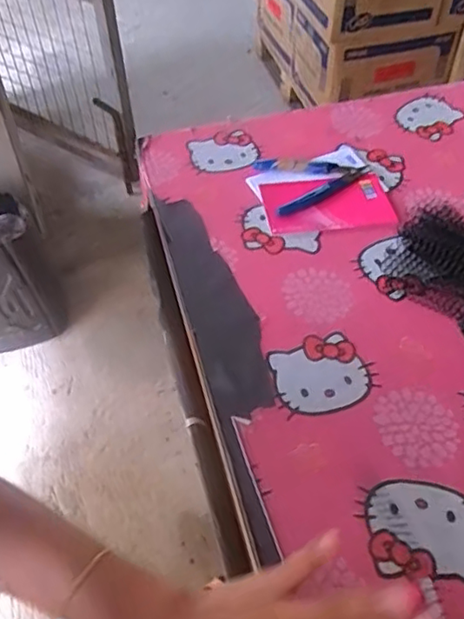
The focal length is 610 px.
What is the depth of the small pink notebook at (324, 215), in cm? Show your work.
Edges: (264, 210), (388, 197)
Actual span ~ 12.9 cm
Span in the image = sqrt((388 - 264)**2 + (210 - 197)**2) = 125 px
Distance from the camera = focal length * actual span / span in the image = 610 * 12.9 / 125 = 63.0 cm
